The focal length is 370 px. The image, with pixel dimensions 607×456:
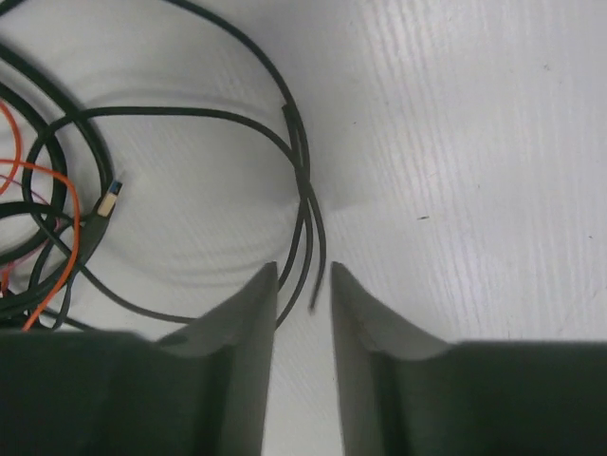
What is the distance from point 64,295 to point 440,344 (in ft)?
0.679

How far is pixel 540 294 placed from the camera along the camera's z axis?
0.196 metres

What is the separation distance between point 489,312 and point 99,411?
21.2 cm

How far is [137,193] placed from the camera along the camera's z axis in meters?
0.178

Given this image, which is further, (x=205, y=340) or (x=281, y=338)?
(x=281, y=338)

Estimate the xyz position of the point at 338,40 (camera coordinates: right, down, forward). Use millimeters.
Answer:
(12, -72, 143)

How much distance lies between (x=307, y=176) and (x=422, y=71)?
64 mm

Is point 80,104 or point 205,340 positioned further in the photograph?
point 80,104

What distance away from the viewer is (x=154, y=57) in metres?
0.149

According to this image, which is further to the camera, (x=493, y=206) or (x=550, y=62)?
(x=493, y=206)

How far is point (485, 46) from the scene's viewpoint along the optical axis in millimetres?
142

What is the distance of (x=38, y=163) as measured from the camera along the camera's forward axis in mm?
171

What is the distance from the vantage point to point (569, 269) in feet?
0.618

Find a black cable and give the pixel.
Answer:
(305, 204)

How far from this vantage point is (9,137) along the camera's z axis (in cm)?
16.7

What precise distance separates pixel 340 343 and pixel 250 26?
12.0 centimetres

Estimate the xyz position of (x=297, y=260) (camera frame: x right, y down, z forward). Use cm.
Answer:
(-0.5, 1.8, 19.1)

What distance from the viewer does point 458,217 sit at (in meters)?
0.176
